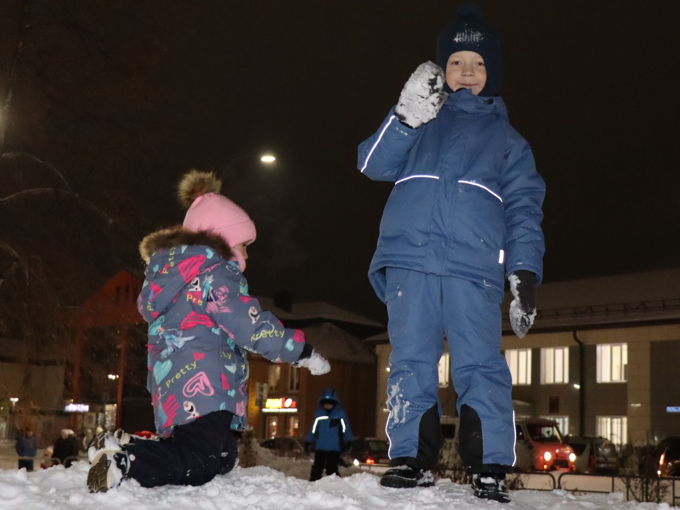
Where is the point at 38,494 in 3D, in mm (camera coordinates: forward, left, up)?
(3327, 1127, -897)

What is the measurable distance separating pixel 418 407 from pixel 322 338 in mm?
47991

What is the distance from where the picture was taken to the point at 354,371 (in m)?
51.5

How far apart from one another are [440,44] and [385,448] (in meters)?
22.7

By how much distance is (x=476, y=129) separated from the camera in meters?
4.61

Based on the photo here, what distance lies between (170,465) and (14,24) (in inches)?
550

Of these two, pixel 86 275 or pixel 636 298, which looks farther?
pixel 636 298

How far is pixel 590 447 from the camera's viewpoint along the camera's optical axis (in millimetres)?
24622

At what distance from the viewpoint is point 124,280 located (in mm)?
45193

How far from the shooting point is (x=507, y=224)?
4.63 m

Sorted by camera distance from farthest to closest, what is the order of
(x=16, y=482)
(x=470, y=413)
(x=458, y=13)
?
(x=458, y=13)
(x=470, y=413)
(x=16, y=482)

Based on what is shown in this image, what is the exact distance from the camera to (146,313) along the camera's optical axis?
4.76 m

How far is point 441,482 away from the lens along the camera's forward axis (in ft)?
15.6

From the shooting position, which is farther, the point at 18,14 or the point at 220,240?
the point at 18,14

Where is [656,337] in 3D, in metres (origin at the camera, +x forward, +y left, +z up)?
(35.88, -12.73, -3.31)

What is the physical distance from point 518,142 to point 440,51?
2.67 feet

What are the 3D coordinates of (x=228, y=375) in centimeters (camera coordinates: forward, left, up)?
(451, 56, -61)

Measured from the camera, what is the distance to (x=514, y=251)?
4.53 metres

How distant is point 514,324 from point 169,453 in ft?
6.18

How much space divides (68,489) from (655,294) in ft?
123

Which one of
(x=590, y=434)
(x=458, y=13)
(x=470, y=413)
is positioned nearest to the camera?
(x=470, y=413)

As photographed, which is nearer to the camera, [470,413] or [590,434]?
[470,413]

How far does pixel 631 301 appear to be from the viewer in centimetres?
3831
